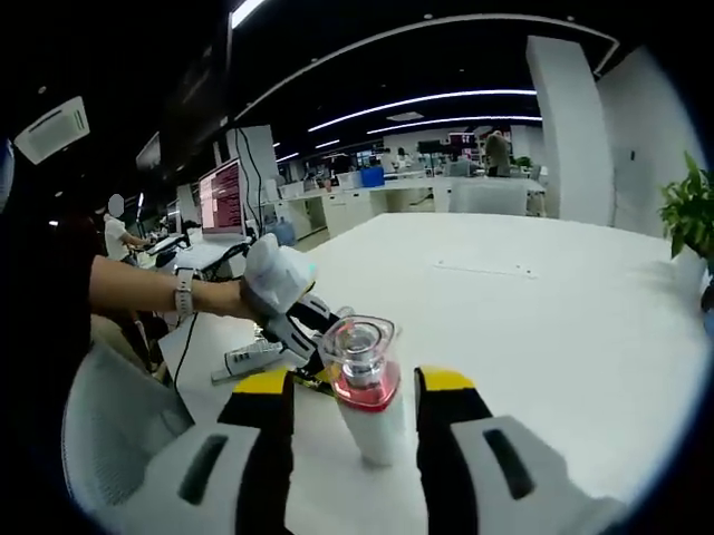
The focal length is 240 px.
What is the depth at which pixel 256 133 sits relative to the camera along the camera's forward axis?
161.98 inches

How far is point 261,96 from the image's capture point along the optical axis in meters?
2.91

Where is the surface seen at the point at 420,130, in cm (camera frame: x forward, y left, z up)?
(475.9, -155.8, 322.7)

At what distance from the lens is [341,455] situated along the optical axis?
0.18m

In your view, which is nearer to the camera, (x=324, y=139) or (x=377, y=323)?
(x=377, y=323)

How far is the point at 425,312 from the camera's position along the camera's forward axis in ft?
1.28

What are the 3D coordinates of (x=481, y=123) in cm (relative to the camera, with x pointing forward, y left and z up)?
(410.8, -294.3, 333.1)

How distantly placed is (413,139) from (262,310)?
5.79 m

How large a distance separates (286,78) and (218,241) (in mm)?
3345

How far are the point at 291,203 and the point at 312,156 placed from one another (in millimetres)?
2242

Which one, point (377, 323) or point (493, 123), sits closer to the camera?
point (377, 323)

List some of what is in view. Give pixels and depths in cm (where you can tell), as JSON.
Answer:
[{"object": "monitor", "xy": [221, 195], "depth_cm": 62.0}, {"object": "grey chair", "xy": [112, 435]}]

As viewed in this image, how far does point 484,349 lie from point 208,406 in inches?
16.11

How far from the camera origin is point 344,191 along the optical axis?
292.4 centimetres

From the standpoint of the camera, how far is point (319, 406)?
0.822ft

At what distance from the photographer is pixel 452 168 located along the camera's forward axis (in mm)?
3722

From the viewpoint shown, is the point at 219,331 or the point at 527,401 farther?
the point at 219,331

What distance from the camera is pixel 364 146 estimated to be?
5.18 metres
